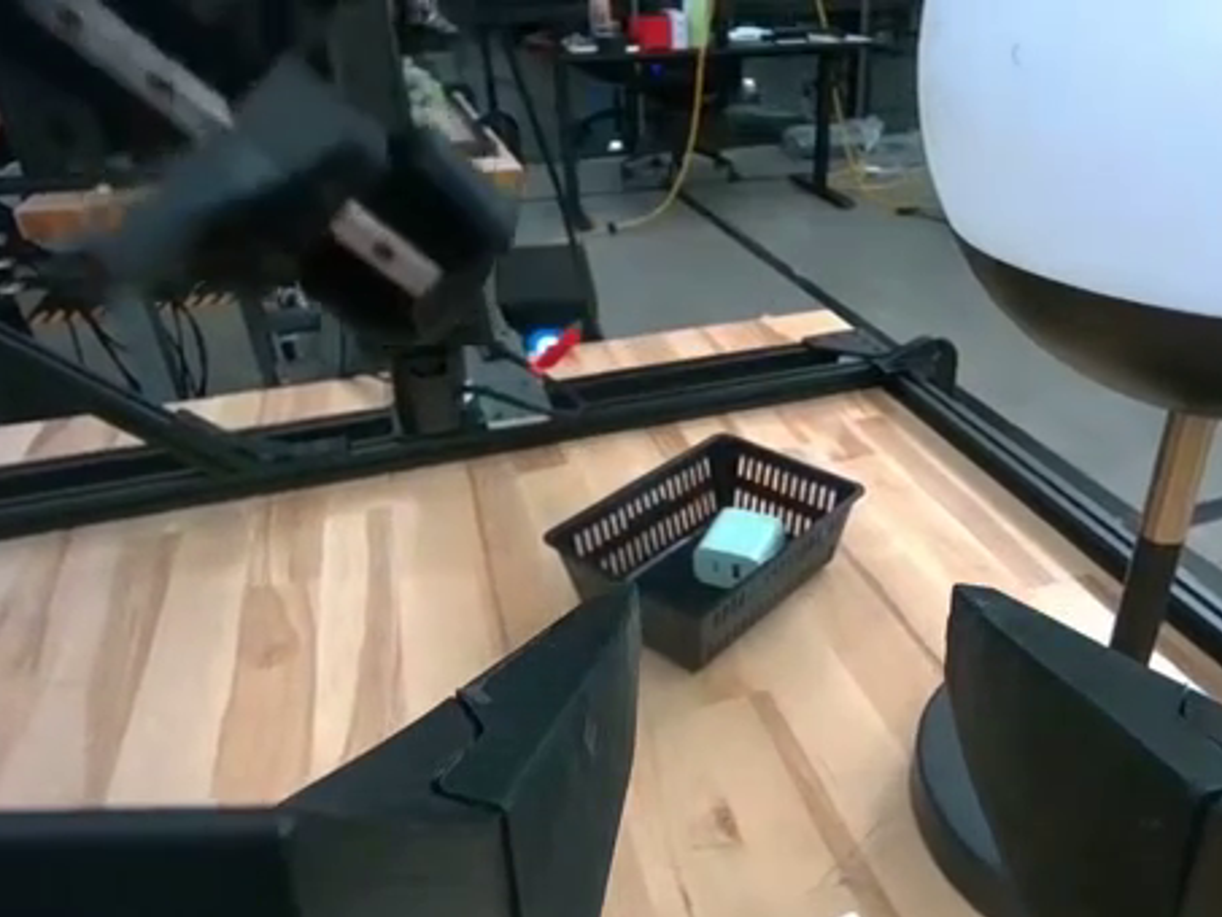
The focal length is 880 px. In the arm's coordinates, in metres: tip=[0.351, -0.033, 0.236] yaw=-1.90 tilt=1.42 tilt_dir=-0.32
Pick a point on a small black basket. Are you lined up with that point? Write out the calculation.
Small black basket: at (678, 616)
Spot straight below the gripper: below the picture
Error right in the picture: about -0.047 m
Error up in the picture: about 0.265 m
Picture right, in the arm's axes = (cos(yaw), sin(yaw)) = (cos(-1.90), sin(-1.90)) = (-0.323, -0.946)
Picture up, in the arm's axes = (-sin(yaw), cos(yaw)) = (0.946, -0.323)
Move = error right * picture right + error up * picture up = -0.047 * (-0.323, -0.946) + 0.265 * (0.946, -0.323) = (0.266, -0.041) m
Target = tip + move = (0.351, -0.033) + (0.266, -0.041) = (0.617, -0.074) m
Distance to move = sqrt(0.266^2 + (-0.041)^2) = 0.269 m
Lined up (within 0.02 m)? 0.269 >= 0.02, so no
